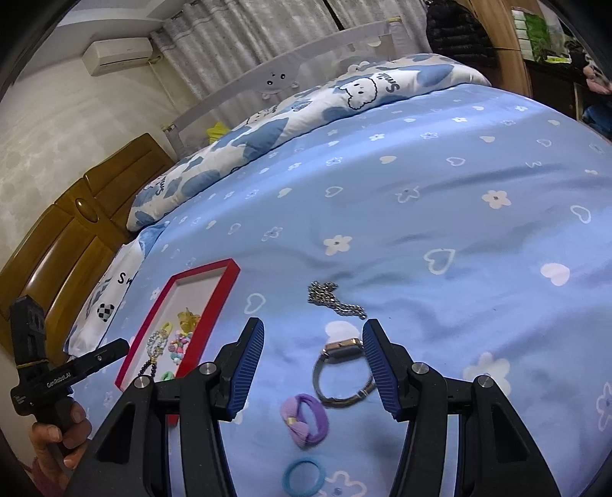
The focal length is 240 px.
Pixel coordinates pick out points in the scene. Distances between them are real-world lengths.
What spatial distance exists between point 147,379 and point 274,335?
0.684 feet

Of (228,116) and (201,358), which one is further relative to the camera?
(228,116)

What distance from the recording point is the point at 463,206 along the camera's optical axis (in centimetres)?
26.6

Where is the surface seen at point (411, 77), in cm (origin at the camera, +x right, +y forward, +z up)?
(43.3, 70.1, 78.8)

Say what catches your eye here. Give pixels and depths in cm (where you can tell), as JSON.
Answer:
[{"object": "metal-banded watch", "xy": [340, 373], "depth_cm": 20.0}, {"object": "purple hair tie", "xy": [303, 418]}]

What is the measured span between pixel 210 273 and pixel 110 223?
109.1 cm

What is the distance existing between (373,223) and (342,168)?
22.8cm

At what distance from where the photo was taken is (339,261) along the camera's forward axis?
0.306 metres

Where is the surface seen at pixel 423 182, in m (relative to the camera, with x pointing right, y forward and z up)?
(0.185, 0.339, 0.130)

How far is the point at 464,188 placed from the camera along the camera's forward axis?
28.8 centimetres

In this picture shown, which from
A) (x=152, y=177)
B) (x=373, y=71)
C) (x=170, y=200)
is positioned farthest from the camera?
(x=152, y=177)

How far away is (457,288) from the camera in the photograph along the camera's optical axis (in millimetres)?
200

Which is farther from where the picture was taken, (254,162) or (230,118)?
(230,118)

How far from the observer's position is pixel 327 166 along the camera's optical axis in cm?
53.6

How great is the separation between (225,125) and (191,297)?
59.17 inches

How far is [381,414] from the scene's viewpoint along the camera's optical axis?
0.508 feet

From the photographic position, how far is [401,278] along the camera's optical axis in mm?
243

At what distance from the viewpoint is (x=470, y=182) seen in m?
0.288
